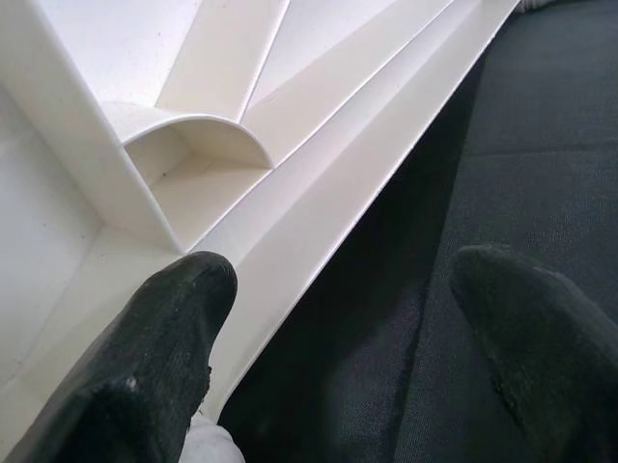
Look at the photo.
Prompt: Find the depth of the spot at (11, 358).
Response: 10.4 centimeters

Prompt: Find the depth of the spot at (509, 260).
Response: 8.3 centimeters

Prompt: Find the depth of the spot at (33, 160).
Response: 9.7 centimeters

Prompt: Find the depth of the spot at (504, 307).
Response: 7.9 centimeters

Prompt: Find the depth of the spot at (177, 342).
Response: 6.9 centimeters

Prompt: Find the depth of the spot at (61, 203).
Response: 10.5 centimeters

